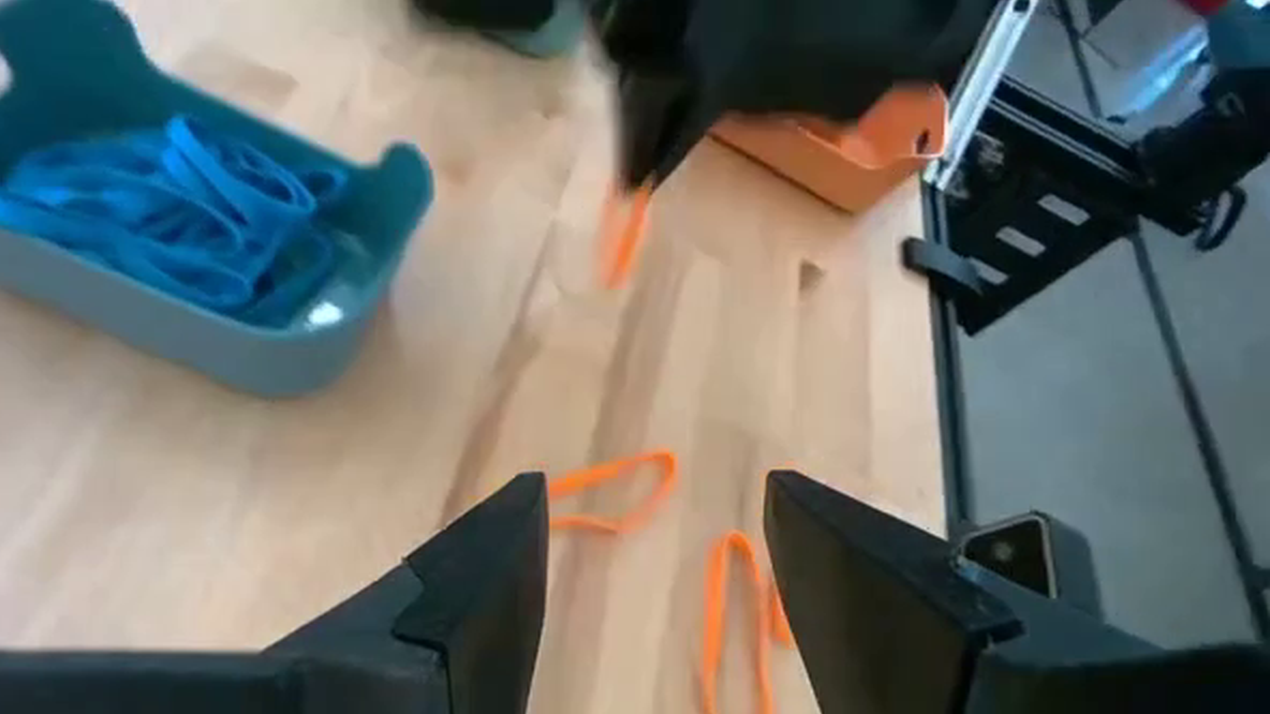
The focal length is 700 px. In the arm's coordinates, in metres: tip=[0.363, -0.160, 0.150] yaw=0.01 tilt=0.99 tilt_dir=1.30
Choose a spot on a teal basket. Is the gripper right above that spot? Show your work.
Teal basket: at (91, 91)
Going straight down, the gripper lands at: (439, 685)
Gap right in the image ~ -0.162 m
Gap up in the image ~ 0.191 m
Image right, in the arm's axes = (cos(yaw), sin(yaw)) = (cos(0.01), sin(0.01)) = (1.000, 0.010)
Image up, in the arm's axes = (-sin(yaw), cos(yaw)) = (-0.010, 1.000)
Move = gap right * image right + gap up * image up = -0.162 * (1.000, 0.010) + 0.191 * (-0.010, 1.000) = (-0.164, 0.189) m
Goal = tip + move = (0.363, -0.160) + (-0.164, 0.189) = (0.199, 0.029) m
Distance to move = sqrt((-0.164)**2 + 0.189**2) = 0.250 m
Lined up (within 0.02 m)? 0.250 >= 0.02, so no
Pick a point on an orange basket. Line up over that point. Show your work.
Orange basket: at (848, 161)
Going straight down, the gripper lands at: (439, 685)
Gap right in the image ~ 0.194 m
Gap up in the image ~ 0.293 m
Image right, in the arm's axes = (cos(yaw), sin(yaw)) = (cos(0.01), sin(0.01)) = (1.000, 0.010)
Image up, in the arm's axes = (-sin(yaw), cos(yaw)) = (-0.010, 1.000)
Move = gap right * image right + gap up * image up = 0.194 * (1.000, 0.010) + 0.293 * (-0.010, 1.000) = (0.191, 0.295) m
Goal = tip + move = (0.363, -0.160) + (0.191, 0.295) = (0.554, 0.135) m
Distance to move = sqrt(0.191**2 + 0.295**2) = 0.351 m
Lined up before the move (within 0.02 m)? 0.351 >= 0.02, so no
